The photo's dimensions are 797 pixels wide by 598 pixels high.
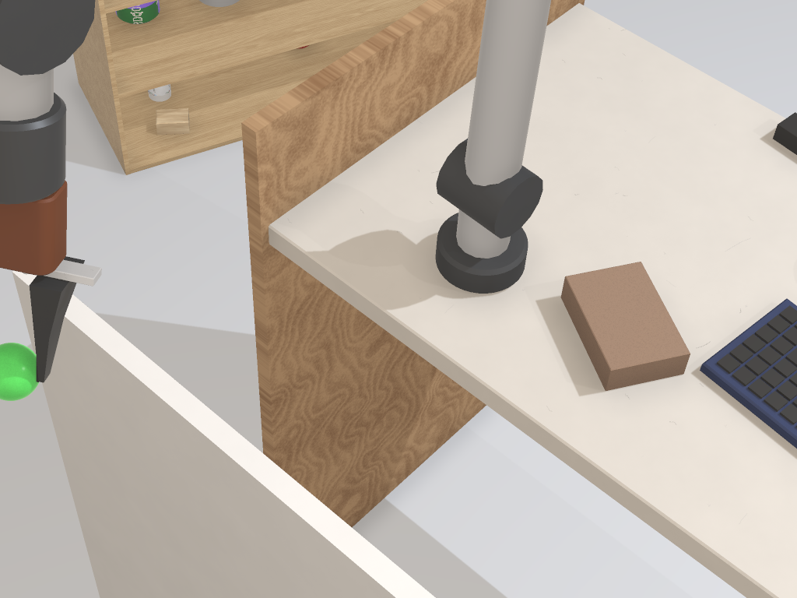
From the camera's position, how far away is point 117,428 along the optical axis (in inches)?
47.39

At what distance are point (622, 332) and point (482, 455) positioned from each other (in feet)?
2.955

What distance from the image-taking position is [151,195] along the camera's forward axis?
249.6cm

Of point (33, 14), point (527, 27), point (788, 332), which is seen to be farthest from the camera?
point (788, 332)

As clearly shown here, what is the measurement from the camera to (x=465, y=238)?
1.326 m

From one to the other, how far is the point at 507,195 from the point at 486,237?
74 mm

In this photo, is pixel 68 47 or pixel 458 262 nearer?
pixel 68 47

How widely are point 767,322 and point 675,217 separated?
16.8cm

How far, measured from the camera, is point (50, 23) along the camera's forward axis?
2.510 feet

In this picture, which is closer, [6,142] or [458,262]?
[6,142]

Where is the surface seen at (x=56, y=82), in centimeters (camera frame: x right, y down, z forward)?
(-68.1, -43.0, 268.8)

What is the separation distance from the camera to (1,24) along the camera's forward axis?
2.425 ft

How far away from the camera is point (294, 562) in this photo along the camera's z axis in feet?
3.550

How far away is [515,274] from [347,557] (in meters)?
0.436

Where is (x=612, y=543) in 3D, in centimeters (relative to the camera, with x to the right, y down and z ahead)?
(32.7, 37.3, 205.7)

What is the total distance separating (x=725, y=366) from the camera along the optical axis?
1.281 m

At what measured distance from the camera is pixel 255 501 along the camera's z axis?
41.94 inches

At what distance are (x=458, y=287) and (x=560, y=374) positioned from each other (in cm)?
14.1

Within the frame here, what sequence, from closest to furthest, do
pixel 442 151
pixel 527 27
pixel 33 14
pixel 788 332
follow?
pixel 33 14, pixel 527 27, pixel 788 332, pixel 442 151

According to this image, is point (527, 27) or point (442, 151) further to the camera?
point (442, 151)

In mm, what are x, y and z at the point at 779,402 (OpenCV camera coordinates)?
(354, 97, 1256)

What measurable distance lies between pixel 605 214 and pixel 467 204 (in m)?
0.216

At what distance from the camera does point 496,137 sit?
1.215 meters
